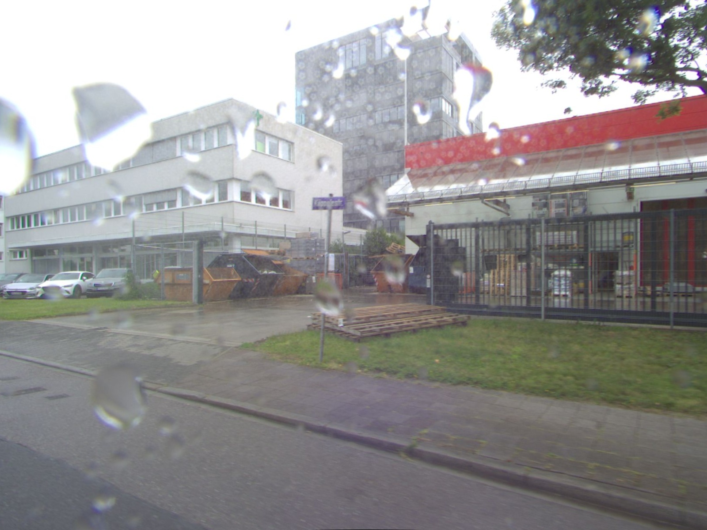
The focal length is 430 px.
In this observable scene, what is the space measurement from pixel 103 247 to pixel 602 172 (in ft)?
129

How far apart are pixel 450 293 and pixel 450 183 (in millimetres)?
15883

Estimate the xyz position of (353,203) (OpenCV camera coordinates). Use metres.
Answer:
(0.12, -9.66, 71.80)

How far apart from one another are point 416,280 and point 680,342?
15009 millimetres

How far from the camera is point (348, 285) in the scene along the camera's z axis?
30597mm

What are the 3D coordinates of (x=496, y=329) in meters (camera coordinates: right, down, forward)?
(3.11, 1.36, 9.35)

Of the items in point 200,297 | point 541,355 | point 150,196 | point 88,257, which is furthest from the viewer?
point 88,257

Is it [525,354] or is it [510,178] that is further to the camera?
[510,178]

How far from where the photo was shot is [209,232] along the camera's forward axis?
28.7 metres

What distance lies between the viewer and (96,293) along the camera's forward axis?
22173mm

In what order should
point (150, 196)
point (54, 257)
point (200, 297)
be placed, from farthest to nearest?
point (54, 257), point (150, 196), point (200, 297)

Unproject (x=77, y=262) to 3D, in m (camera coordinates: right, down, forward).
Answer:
(-25.58, -0.21, 40.99)

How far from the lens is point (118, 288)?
2070 centimetres

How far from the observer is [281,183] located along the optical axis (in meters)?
32.9

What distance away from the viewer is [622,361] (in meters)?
6.58

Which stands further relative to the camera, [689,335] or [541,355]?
[689,335]

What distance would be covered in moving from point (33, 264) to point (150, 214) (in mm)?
20730

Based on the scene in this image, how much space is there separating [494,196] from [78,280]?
2177 centimetres

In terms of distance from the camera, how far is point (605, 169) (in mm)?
18746

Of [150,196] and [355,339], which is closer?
[355,339]

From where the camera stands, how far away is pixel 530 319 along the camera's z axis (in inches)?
401

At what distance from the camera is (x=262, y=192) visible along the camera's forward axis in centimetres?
3644

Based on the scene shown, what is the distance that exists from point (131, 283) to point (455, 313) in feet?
50.5
